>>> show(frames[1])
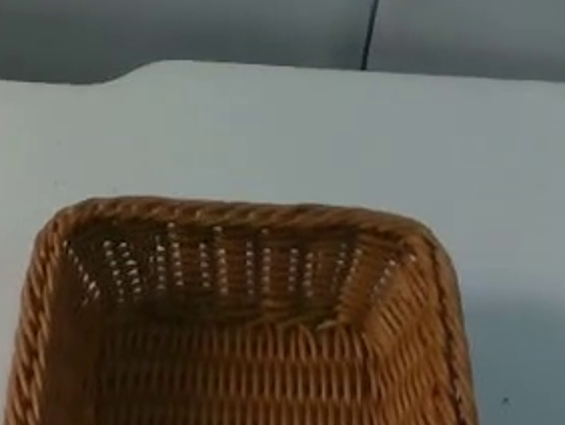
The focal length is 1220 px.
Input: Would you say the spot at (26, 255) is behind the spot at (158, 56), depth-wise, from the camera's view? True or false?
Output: false
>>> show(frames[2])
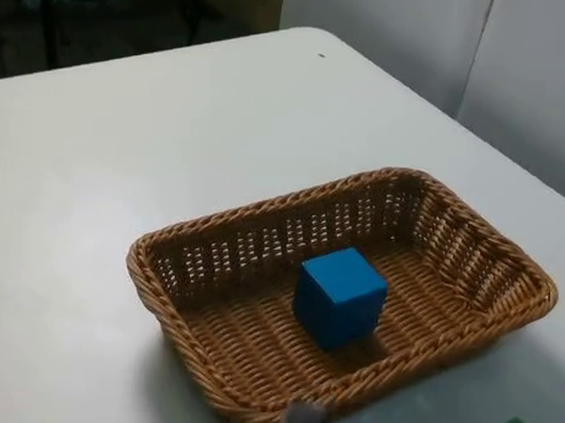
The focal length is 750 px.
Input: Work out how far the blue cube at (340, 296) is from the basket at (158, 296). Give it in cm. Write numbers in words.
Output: thirteen centimetres
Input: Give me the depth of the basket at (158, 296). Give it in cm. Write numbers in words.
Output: fifty-two centimetres
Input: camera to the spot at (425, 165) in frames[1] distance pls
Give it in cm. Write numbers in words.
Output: seventy-two centimetres
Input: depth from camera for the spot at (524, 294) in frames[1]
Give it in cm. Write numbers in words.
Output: sixty-six centimetres
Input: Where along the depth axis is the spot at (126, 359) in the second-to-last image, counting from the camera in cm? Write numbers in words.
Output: sixty centimetres
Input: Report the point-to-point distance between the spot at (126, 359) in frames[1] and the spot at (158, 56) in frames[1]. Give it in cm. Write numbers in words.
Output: twenty-eight centimetres
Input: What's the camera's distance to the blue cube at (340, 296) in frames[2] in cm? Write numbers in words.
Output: fifty-four centimetres
